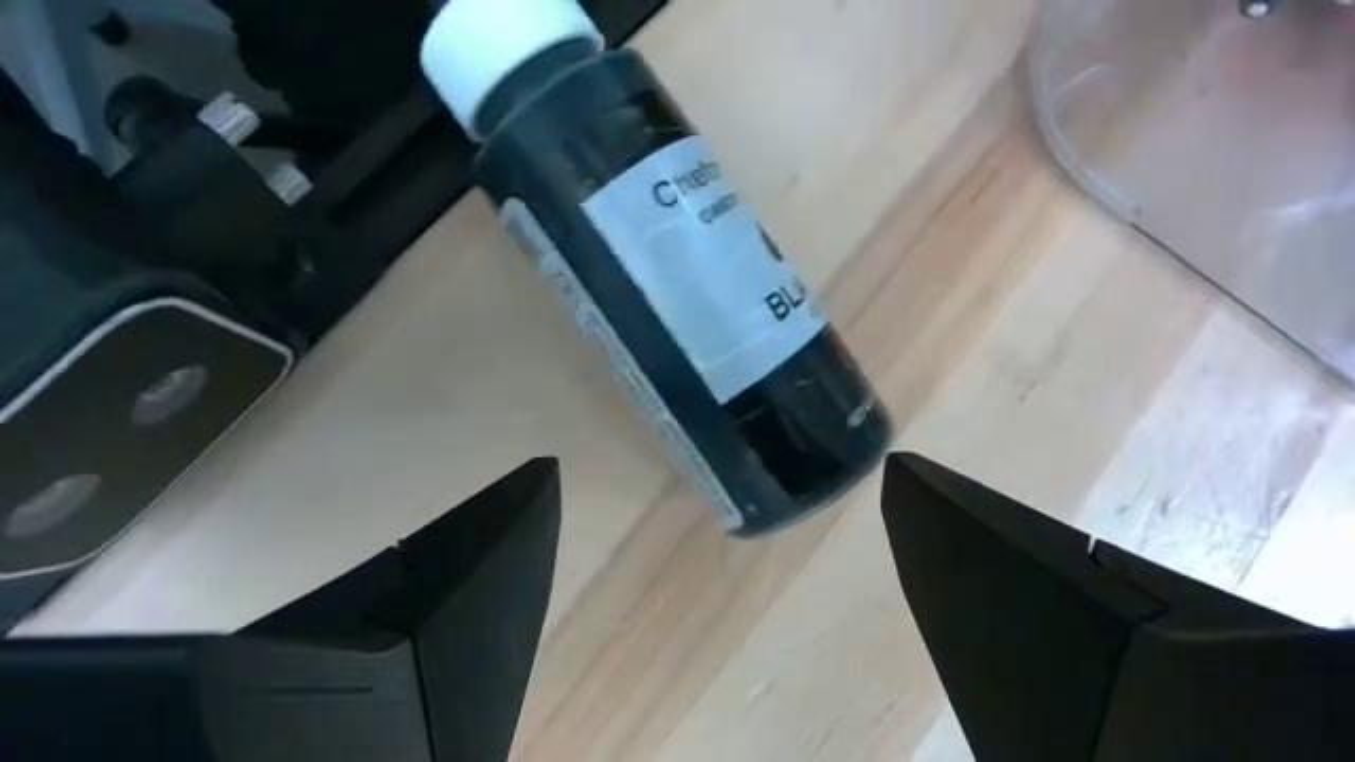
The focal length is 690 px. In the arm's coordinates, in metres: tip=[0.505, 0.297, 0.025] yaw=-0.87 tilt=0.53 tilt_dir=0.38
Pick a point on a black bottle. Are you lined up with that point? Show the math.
Black bottle: pixel (678, 297)
Spot straight below the gripper: (742, 492)
Offset right in the picture ≈ -0.012 m
Offset up in the picture ≈ 0.029 m
Picture right, in the arm's axes = (cos(yaw), sin(yaw)) = (cos(-0.87), sin(-0.87)) = (0.645, -0.764)
Picture up, in the arm's axes = (-sin(yaw), cos(yaw)) = (0.764, 0.645)
Move = offset right × picture right + offset up × picture up = -0.012 × (0.645, -0.764) + 0.029 × (0.764, 0.645) = (0.014, 0.028) m
Target = tip + move = (0.505, 0.297) + (0.014, 0.028) = (0.519, 0.325) m
Length of the move = √(0.014² + 0.028²) = 0.031 m
Lined up (within 0.02 m)? 0.031 ≥ 0.02, so no
